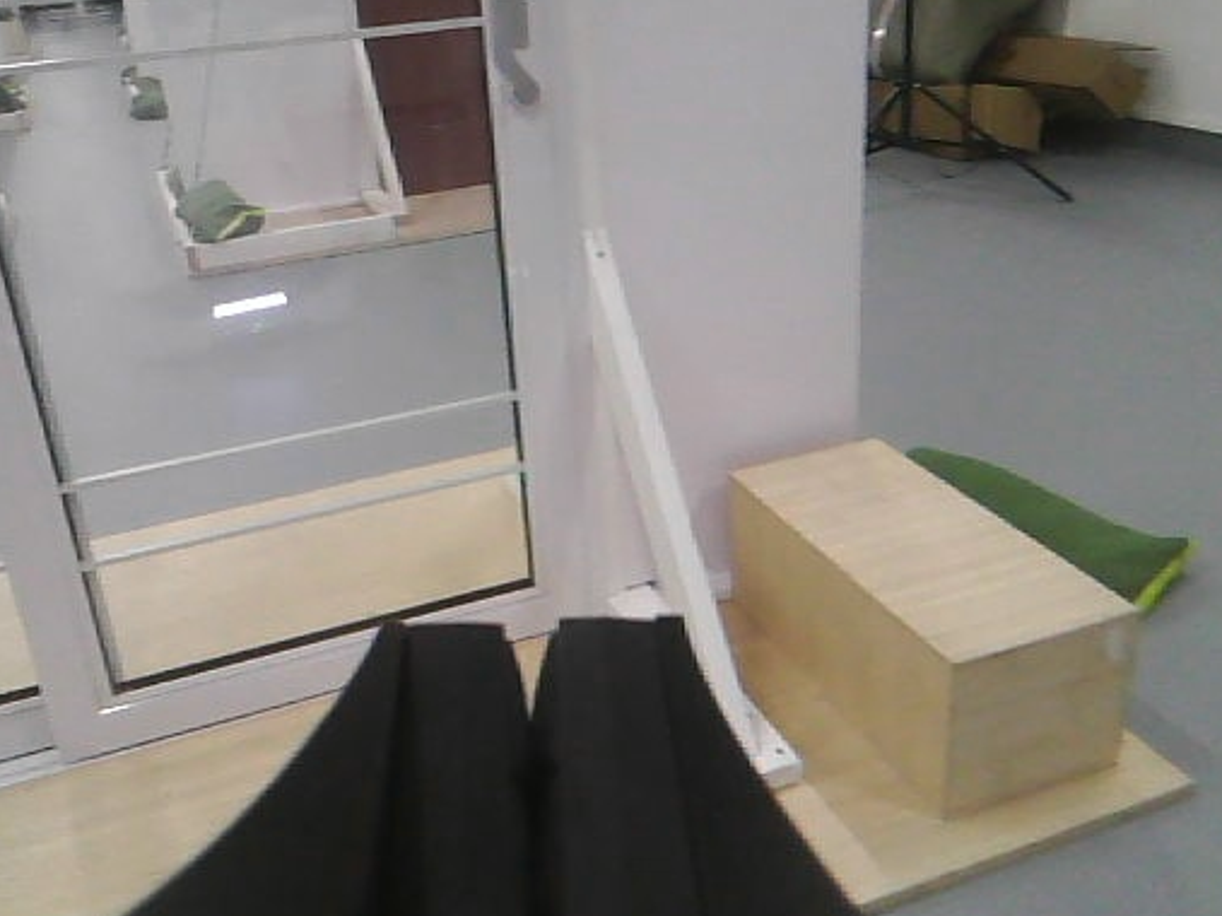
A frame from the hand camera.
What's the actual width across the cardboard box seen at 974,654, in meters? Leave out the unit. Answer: 0.31
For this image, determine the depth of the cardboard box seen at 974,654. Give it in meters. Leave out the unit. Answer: 1.23
